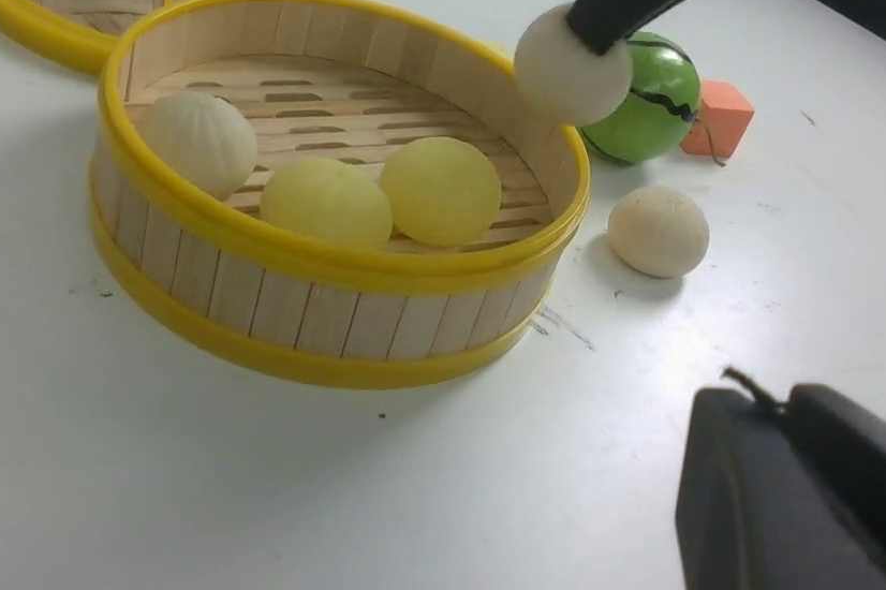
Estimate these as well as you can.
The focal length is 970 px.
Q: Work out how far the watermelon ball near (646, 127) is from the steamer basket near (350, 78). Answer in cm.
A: Roughly 16.9 cm.
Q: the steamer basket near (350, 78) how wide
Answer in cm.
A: roughly 19.2 cm
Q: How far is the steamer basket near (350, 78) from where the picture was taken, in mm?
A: 529 mm from the camera.
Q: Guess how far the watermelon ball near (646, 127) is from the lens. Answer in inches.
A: Close to 21.6 in.
